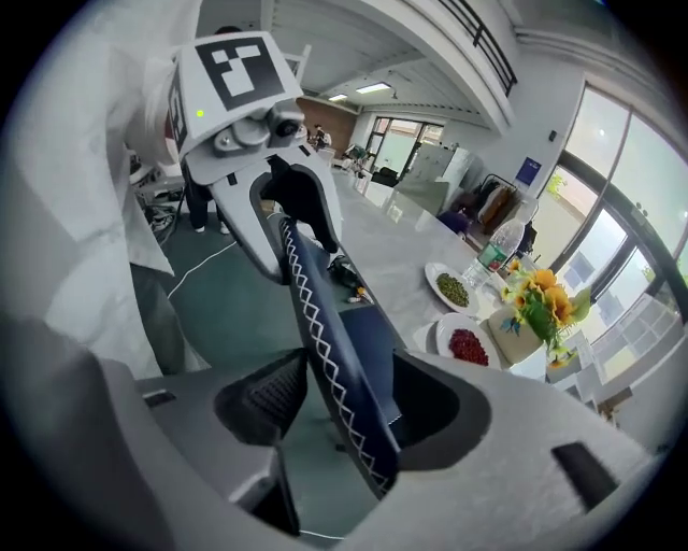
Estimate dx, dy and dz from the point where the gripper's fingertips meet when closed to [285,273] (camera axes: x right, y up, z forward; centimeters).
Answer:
(-3.9, 5.0, 1.6)

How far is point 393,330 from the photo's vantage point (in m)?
0.214

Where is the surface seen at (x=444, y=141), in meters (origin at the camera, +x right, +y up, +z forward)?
(2.256, 2.900, 2.744)

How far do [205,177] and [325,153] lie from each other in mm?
4545

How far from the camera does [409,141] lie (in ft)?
11.717

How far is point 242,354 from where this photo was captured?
28.60 inches

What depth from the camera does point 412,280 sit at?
11.98 inches

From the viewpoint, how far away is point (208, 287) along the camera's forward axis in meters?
0.897

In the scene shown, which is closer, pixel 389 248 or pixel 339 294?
pixel 389 248

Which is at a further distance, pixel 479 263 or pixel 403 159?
pixel 403 159

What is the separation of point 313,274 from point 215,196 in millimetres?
91

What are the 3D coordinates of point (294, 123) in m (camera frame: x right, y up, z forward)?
(-0.037, 0.108, 0.092)

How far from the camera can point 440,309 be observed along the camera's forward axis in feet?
0.880

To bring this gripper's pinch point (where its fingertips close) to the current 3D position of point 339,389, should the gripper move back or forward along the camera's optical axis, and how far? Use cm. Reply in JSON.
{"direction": "back", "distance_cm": 3.5}

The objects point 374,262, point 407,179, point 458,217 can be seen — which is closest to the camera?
point 374,262

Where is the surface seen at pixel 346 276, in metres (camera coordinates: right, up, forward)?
(0.019, -0.043, 1.247)

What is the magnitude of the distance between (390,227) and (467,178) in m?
3.271

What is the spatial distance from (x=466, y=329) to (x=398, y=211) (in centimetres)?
52.2

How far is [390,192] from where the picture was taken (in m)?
0.892

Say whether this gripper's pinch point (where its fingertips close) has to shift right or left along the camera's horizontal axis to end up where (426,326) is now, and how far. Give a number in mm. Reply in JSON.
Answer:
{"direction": "right", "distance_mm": 135}

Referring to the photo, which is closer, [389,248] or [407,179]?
[389,248]

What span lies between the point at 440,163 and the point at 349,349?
389.6 cm

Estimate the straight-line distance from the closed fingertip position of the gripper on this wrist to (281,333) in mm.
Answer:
900

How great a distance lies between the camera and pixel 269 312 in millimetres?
934

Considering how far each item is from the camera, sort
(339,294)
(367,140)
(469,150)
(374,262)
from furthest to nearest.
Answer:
(367,140)
(469,150)
(339,294)
(374,262)

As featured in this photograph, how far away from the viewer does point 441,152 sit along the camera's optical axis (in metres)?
2.594

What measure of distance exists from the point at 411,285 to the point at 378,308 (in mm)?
96
